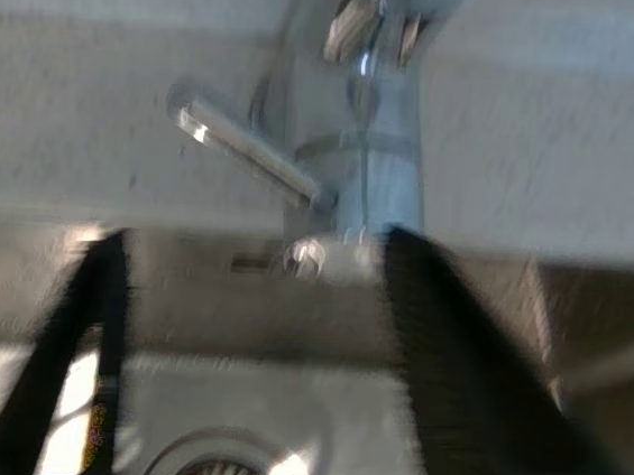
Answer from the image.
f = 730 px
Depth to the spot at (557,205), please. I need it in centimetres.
34.4 cm
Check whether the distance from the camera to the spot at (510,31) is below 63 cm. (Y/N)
Y
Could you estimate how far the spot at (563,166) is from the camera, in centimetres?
35.1 cm
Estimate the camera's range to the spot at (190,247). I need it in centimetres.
31.9 cm
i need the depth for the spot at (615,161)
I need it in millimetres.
363 mm
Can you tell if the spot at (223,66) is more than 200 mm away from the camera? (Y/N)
Y
